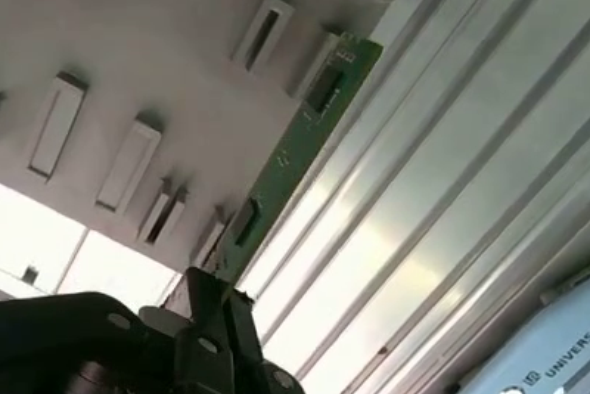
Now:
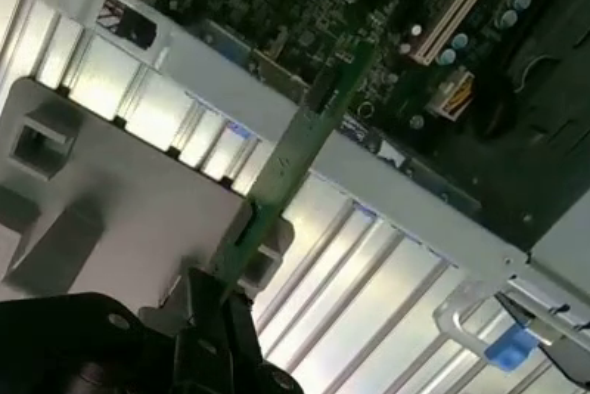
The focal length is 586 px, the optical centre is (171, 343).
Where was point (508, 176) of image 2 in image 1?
out of view
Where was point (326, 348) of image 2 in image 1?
[447, 134]
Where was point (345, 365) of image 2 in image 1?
[470, 158]
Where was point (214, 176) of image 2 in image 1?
out of view
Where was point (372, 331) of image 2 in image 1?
[511, 103]
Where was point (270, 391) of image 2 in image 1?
on the gripper
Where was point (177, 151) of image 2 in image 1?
out of view
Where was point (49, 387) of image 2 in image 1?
on the gripper
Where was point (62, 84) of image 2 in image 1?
out of view
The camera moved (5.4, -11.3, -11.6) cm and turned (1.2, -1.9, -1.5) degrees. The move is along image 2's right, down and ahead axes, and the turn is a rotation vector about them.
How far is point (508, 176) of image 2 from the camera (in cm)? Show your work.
Match in image 1: out of view, so can't triangulate
Estimated depth ≈ 26.3 cm
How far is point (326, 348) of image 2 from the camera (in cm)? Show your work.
Match in image 1: (447, 134)
Lens distortion: small
With the camera's turn undone = (447, 134) rotated by (-1.2, 1.9, 1.5) degrees = (474, 152)
Parallax in y = 152 − 348 = -196 px
Pixels from centre = 152 − 343 = -191 px
Depth = (focal length × move down − pixels from centre × move ahead) ÷ parallax = (586 × (-11.3) − (-191) × (-11.6)) ÷ (-196) = (-6621.8 − 2215.6) ÷ (-196) = -8837.4 ÷ (-196) = 45.1 cm
